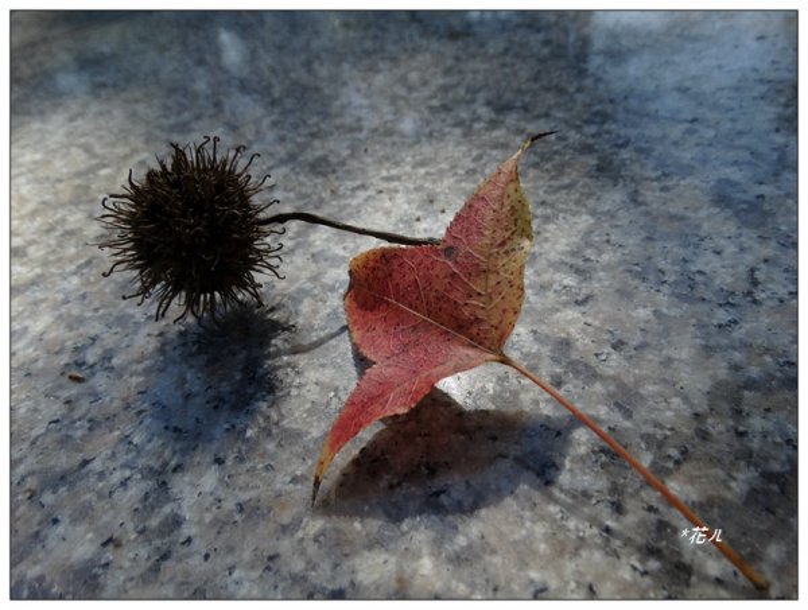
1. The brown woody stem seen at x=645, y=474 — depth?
143 millimeters, roughly.
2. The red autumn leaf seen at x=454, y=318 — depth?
162 millimeters, roughly.
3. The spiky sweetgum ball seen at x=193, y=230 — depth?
173 millimeters, roughly.
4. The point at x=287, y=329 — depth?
194 millimeters, roughly.
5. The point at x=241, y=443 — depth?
169 millimeters, roughly.
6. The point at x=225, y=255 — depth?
180 millimeters, roughly.
